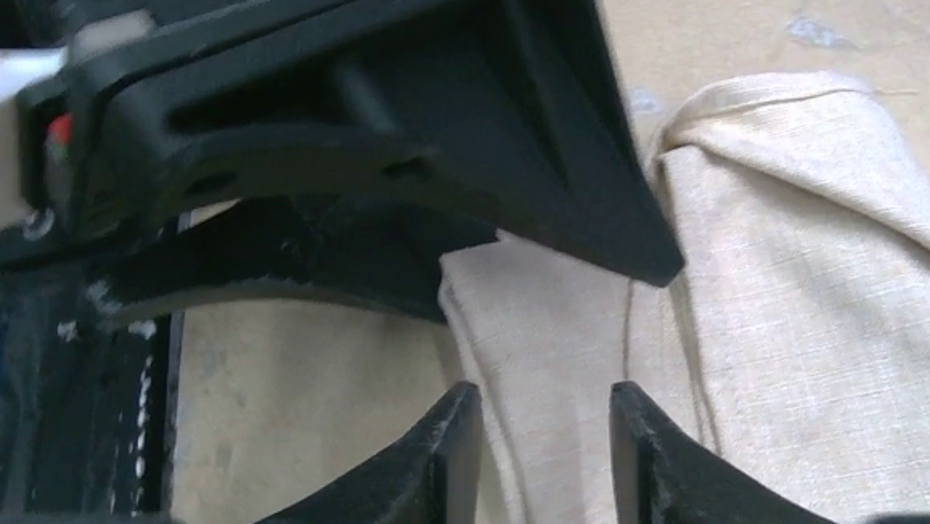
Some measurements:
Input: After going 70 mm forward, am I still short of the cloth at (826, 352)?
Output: nope
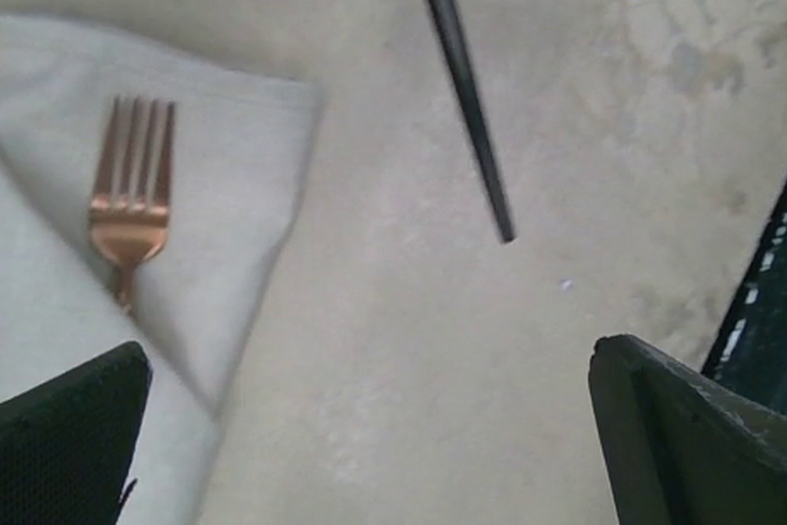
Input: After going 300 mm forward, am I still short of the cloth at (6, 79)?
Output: nope
